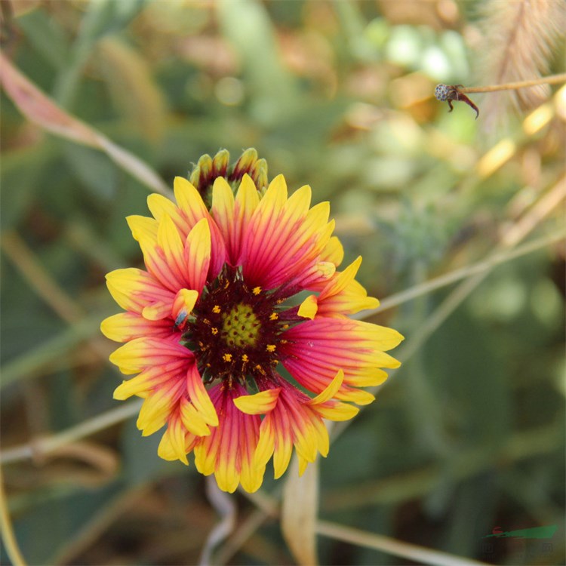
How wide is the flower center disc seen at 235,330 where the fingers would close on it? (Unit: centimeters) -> 2.1
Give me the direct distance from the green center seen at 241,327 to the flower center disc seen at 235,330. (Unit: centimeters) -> 0.2
